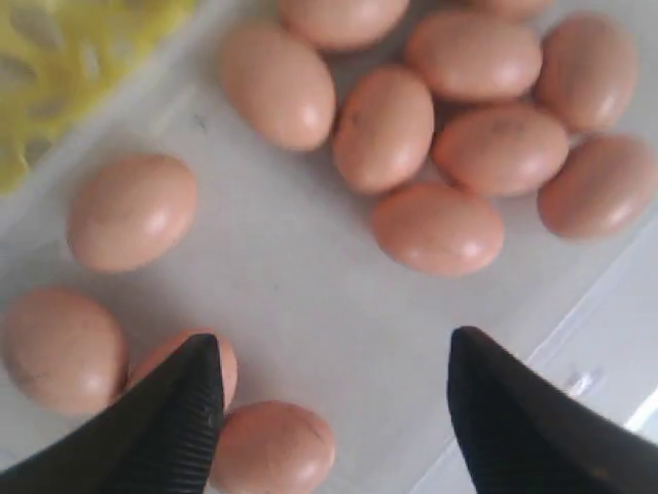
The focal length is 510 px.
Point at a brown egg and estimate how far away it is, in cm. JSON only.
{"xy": [65, 344], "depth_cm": 20.2}
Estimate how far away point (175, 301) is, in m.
0.242
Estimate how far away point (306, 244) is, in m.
0.249
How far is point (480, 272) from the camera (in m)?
0.260
